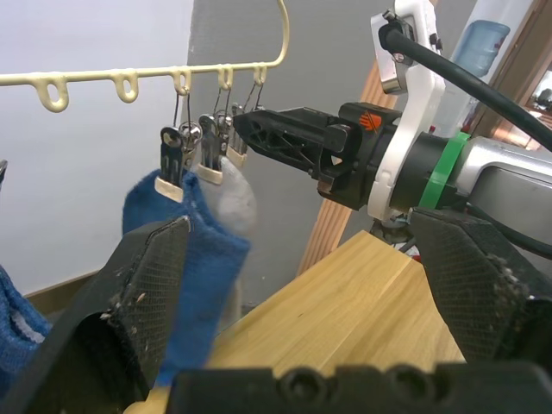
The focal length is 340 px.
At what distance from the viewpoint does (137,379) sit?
68mm

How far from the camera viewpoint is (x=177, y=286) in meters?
0.095

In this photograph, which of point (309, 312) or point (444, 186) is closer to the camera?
point (444, 186)

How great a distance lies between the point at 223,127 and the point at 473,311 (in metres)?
0.172

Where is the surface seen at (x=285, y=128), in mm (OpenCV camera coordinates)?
(6, -43, 198)

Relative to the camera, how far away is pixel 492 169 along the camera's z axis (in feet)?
0.530

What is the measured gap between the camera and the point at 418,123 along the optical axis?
0.578ft

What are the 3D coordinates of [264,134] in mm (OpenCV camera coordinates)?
(-7, -42, 211)

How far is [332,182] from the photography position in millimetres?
195

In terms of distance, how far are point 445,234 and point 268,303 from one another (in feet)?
1.090

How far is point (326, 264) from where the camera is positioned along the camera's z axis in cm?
49.1

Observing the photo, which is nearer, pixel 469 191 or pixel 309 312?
pixel 469 191

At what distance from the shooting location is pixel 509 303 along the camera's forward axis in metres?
0.062

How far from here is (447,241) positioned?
85mm

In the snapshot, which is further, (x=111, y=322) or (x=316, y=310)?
(x=316, y=310)

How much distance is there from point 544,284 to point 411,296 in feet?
1.514

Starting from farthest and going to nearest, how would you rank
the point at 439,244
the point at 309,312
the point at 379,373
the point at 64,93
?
the point at 309,312, the point at 64,93, the point at 439,244, the point at 379,373

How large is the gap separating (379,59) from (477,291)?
0.489 ft

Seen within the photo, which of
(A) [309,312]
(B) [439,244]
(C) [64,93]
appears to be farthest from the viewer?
(A) [309,312]

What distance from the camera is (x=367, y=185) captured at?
19.7 centimetres

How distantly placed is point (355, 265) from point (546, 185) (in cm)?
37.7

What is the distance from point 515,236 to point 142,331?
0.515ft

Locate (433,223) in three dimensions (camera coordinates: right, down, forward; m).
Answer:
(0.044, 0.006, 0.093)
